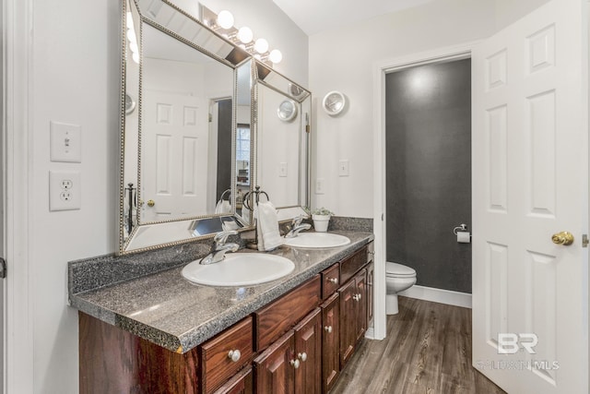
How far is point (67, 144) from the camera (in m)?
0.901
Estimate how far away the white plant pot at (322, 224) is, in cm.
220.3
